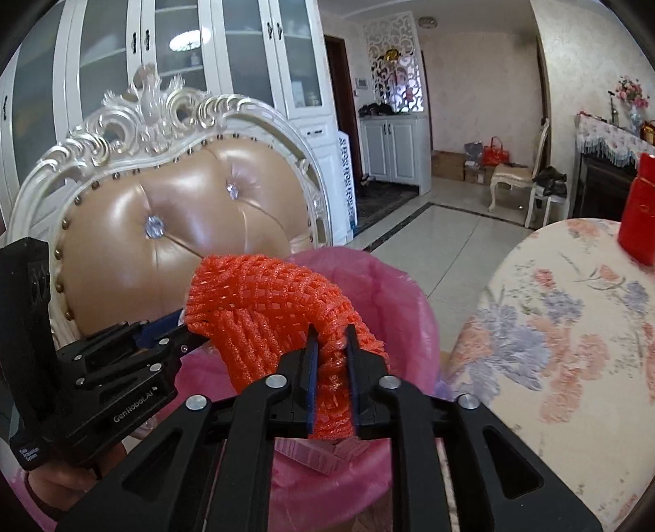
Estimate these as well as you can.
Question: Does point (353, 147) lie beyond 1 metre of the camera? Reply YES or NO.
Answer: YES.

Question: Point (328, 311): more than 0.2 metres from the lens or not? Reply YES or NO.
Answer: NO.

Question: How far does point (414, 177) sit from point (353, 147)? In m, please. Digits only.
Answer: 0.84

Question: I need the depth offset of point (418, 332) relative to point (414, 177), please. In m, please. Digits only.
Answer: -2.67

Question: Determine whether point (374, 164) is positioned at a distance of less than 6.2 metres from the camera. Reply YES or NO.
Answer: YES.

